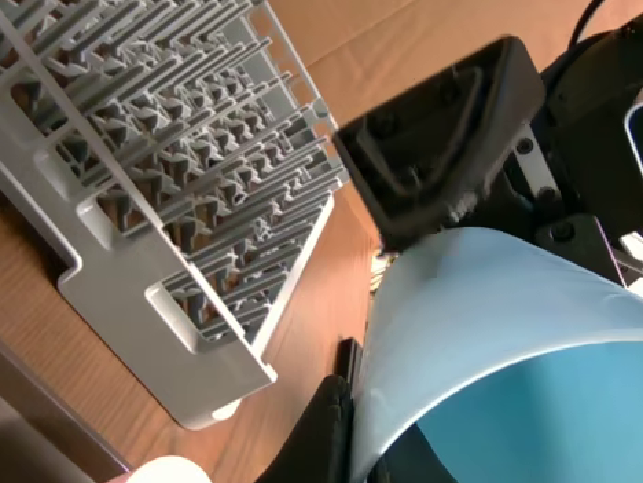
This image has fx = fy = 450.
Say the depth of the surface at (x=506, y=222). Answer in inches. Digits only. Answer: 6.2
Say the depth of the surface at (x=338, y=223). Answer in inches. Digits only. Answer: 34.4
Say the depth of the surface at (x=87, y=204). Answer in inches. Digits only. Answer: 12.0
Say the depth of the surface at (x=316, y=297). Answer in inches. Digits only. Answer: 26.4
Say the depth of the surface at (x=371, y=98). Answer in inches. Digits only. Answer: 32.0
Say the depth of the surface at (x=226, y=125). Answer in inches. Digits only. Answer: 22.9
